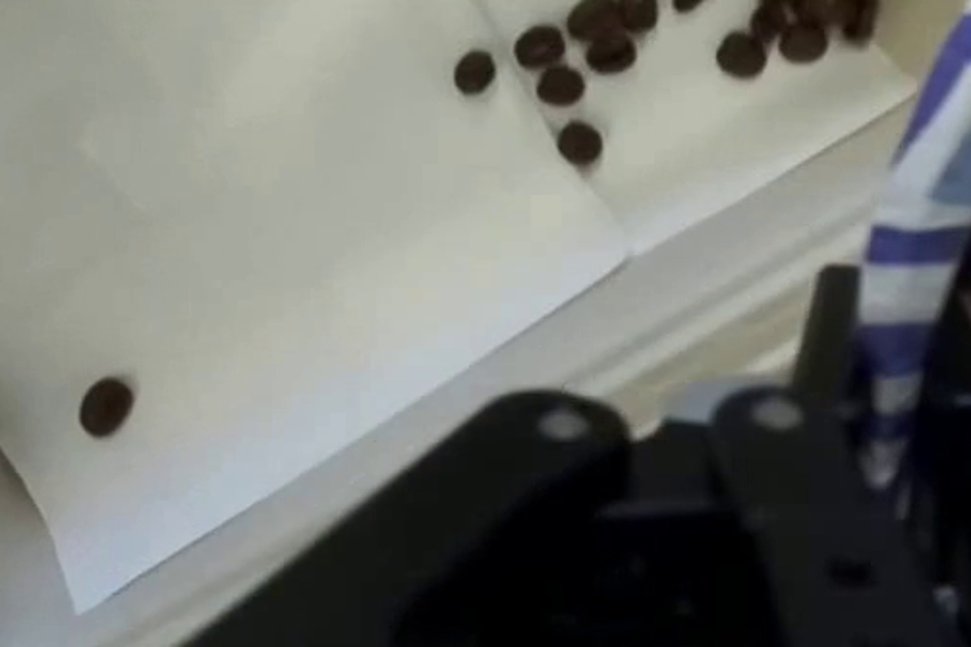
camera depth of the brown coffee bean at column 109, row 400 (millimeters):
276
